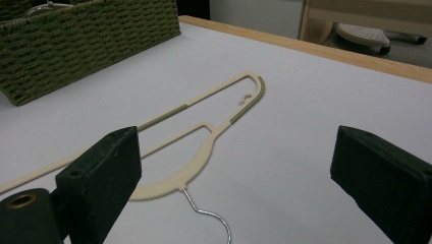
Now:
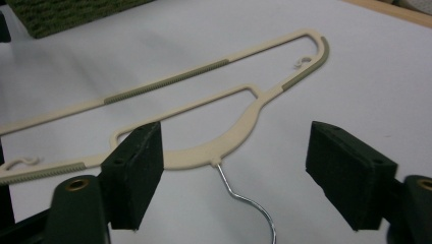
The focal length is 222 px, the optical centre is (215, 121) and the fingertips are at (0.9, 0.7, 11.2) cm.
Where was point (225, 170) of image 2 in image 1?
[191, 193]
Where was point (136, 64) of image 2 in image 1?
[108, 118]
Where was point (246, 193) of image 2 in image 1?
[207, 208]
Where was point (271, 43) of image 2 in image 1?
[220, 86]
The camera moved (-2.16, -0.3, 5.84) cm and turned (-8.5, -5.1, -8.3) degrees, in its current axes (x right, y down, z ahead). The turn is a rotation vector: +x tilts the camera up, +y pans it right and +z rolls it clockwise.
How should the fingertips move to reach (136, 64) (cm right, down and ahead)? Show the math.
Match in image 1: (108, 118)
Lens distortion: small
Without the rotation = (108, 118) rotated by (8.5, 5.1, 8.3) degrees = (134, 72)
Parallax in y = 72 - 64 = 8 px, too small to triangulate
Estimated depth ≈ 27.9 cm
Right of the camera = (x - centre x) × depth / focal length = (136 - 215) × 27.9 / 222 = -9.9 cm
Down from the camera = (y - centre y) × depth / focal length = (64 - 121) × 27.9 / 222 = -7.2 cm
From the fingertips = (right, down, depth) - fingertips = (-9.9, -7.2, 27.9) - (0.9, 0.7, 11.2) = (-10.8, -7.9, 16.7) cm
If I closed now, would that point be between the fingertips? no
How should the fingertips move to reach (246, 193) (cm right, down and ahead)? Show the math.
Match in image 1: (207, 208)
Lens distortion: small
Without the rotation = (207, 208) rotated by (8.5, 5.1, 8.3) degrees = (217, 171)
Parallax in x = 217 - 246 = -29 px
Pixels from centre = 217 - 215 = 2 px
Depth = (focal length × move right - pixels from centre × move ahead) / parallax = (222 × (-2.16) - 2 × 5.84) / (-29) = (-479.52 - 11.68) / (-29) = -491.2 / (-29) = 16.9 cm
Right of the camera = (x - centre x) × depth / focal length = (246 - 215) × 16.9 / 222 = 2.4 cm
Down from the camera = (y - centre y) × depth / focal length = (193 - 121) × 16.9 / 222 = 5.5 cm
From the fingertips = (right, down, depth) - fingertips = (2.4, 5.5, 16.9) - (0.9, 0.7, 11.2) = (1.5, 4.8, 5.7) cm
If I closed now, would that point be between the fingertips? no
